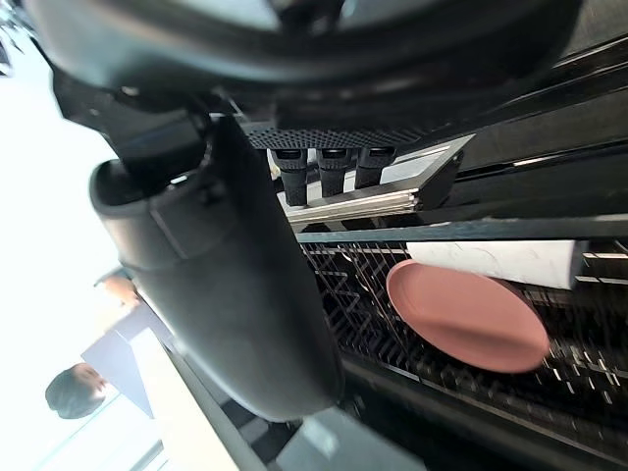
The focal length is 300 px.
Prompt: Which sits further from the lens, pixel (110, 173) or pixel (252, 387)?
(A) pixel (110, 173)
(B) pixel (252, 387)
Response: B

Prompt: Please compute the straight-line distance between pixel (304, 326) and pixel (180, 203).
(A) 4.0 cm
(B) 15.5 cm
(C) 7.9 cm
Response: A

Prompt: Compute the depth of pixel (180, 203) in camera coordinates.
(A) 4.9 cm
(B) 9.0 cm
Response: A

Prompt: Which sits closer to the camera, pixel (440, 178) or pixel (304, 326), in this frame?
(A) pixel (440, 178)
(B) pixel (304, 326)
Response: B

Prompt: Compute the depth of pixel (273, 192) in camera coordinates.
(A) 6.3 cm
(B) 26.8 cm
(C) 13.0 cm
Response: A

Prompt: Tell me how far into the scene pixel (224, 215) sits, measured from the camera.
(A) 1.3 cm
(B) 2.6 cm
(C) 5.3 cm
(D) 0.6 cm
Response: C

